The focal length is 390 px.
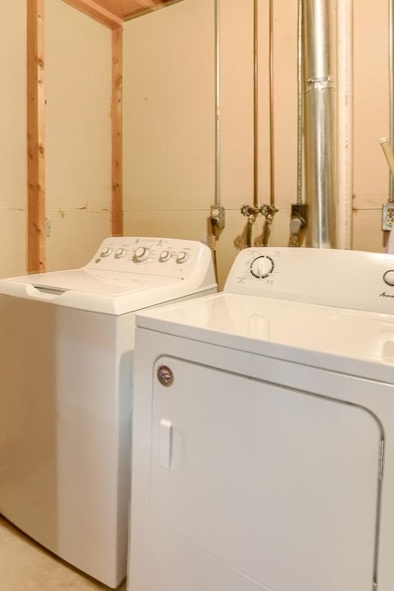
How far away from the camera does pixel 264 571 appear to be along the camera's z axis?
95 cm

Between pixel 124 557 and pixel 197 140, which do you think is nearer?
pixel 124 557

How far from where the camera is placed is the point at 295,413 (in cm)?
86

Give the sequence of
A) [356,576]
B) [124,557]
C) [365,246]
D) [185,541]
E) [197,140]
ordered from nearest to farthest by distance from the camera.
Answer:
[356,576]
[185,541]
[124,557]
[365,246]
[197,140]

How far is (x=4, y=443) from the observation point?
1493 millimetres

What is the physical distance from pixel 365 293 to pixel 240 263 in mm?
464

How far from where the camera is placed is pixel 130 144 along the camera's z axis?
7.11 ft

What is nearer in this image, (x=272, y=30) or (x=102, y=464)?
(x=102, y=464)

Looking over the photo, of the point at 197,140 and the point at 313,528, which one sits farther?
the point at 197,140

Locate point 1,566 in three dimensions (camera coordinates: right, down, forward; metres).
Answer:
(-0.65, 0.89, 1.38)

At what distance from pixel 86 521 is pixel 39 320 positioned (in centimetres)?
64

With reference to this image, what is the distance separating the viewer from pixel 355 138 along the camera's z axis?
1.61m

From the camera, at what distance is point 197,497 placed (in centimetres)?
103

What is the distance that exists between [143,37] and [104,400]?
1930 mm

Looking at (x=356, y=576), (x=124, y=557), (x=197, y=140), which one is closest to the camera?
(x=356, y=576)

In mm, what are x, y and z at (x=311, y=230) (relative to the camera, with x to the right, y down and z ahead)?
(464, -269, 1601)

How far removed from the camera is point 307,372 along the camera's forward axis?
830mm

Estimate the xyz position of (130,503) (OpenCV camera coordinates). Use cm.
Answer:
(-20, 60, 121)

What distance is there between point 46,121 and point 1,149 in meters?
0.28

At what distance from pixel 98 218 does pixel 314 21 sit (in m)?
1.39

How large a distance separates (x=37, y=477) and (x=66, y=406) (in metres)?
0.33

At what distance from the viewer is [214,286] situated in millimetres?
1648

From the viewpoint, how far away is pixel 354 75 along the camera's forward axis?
157cm
